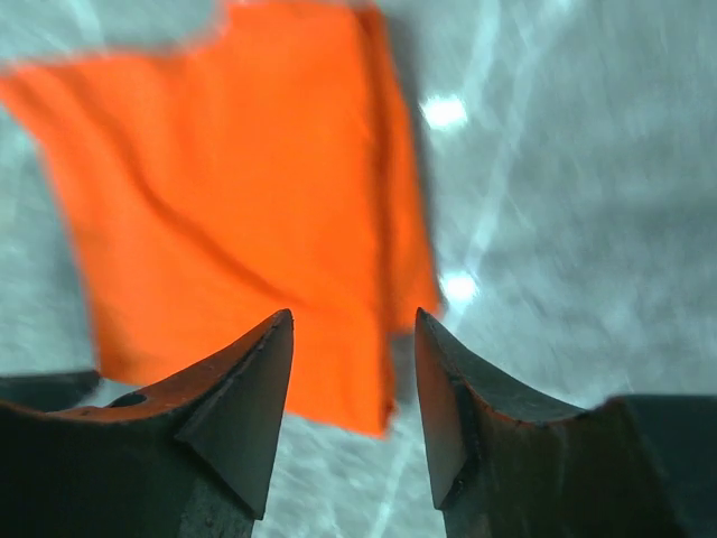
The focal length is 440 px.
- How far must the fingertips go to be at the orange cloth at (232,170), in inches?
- roughly 4.7 inches
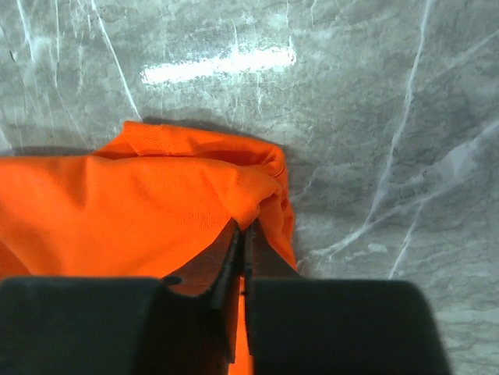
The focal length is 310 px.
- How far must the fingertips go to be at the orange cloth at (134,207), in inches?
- roughly 2.6 inches
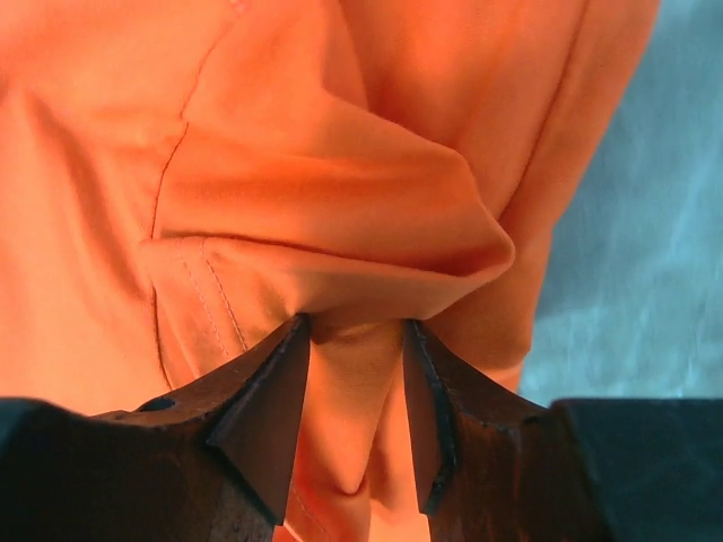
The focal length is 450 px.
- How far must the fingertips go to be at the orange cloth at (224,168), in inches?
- roughly 2.5 inches
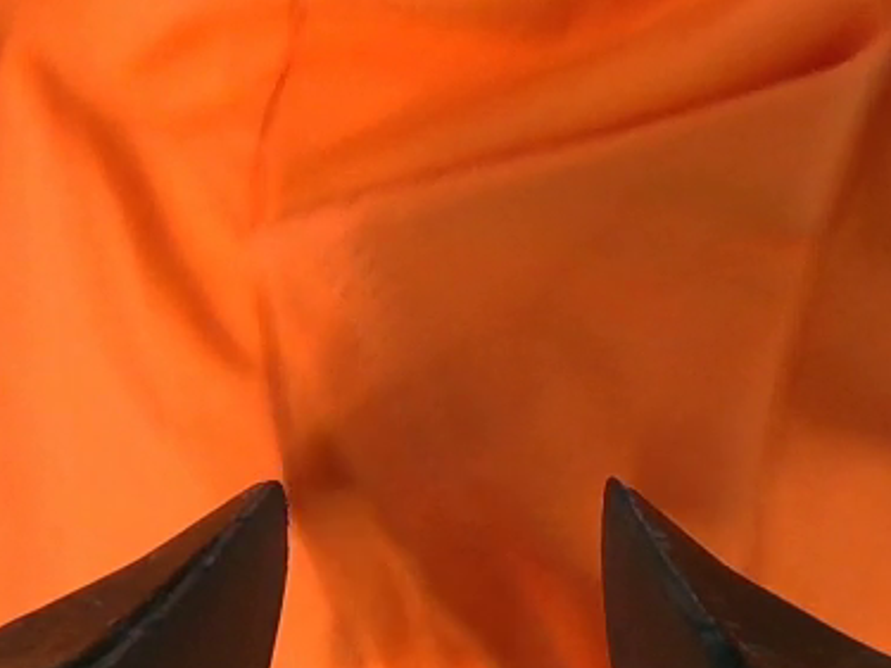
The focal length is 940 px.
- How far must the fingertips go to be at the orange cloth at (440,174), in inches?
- roughly 2.1 inches
